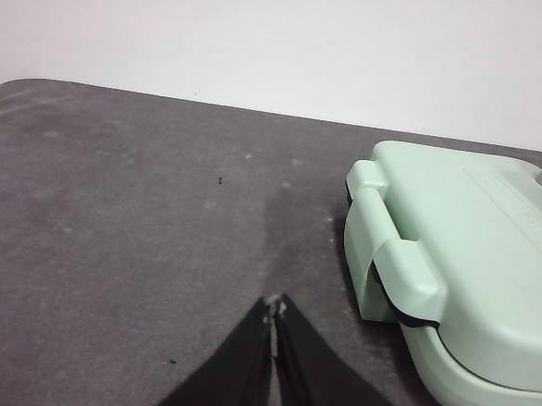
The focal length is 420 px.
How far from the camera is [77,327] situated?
0.264m

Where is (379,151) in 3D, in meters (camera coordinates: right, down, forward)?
(0.099, -0.047, 0.382)

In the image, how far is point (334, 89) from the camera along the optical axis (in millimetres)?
697

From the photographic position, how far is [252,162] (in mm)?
527

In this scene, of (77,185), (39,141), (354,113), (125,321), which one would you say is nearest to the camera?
(125,321)

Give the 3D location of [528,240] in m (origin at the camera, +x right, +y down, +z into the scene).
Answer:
(0.163, 0.024, 0.266)

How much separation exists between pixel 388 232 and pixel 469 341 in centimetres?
9.0

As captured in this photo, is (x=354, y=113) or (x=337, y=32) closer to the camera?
(x=337, y=32)

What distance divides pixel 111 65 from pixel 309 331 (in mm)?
680

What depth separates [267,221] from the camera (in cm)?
40.7

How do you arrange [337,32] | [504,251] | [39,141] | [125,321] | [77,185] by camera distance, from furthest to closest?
1. [337,32]
2. [39,141]
3. [77,185]
4. [125,321]
5. [504,251]

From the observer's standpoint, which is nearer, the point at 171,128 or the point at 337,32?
the point at 171,128

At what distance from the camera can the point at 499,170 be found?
37.4cm

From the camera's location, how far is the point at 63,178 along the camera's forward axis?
0.422m

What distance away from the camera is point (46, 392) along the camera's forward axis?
22.4 cm

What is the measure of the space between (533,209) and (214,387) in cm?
31.1

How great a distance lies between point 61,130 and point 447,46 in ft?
1.885

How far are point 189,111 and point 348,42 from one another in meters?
0.271

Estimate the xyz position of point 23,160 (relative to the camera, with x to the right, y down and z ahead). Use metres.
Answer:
(-0.256, -0.044, 0.440)

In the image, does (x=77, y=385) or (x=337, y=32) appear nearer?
(x=77, y=385)

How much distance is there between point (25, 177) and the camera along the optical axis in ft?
1.354

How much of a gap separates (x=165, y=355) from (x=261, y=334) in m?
0.184

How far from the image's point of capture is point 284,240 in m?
0.383
